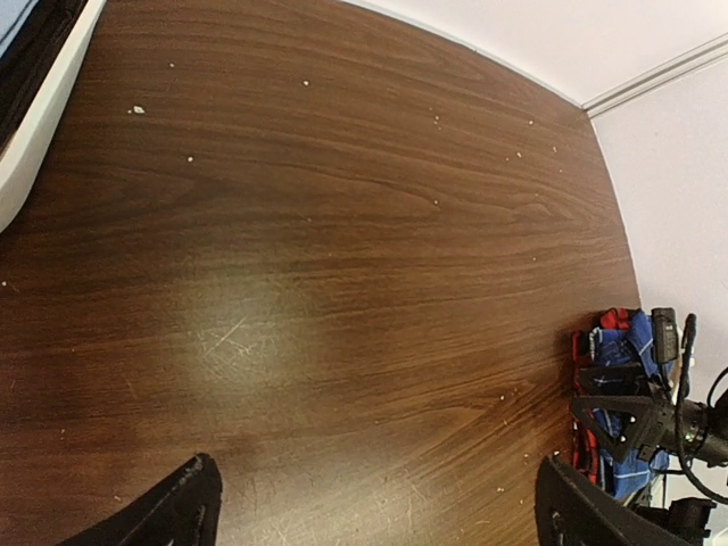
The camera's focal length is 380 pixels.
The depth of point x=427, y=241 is 321 millimeters.
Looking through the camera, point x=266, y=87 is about 265 millimeters away.
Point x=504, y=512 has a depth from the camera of 314 millimeters.
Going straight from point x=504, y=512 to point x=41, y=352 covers 397 millimeters.
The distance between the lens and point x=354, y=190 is 291 millimeters.
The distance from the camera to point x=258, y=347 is 229 millimeters.
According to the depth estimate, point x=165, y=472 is 182 millimeters from the camera.
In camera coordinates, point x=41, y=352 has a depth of 157 millimeters.
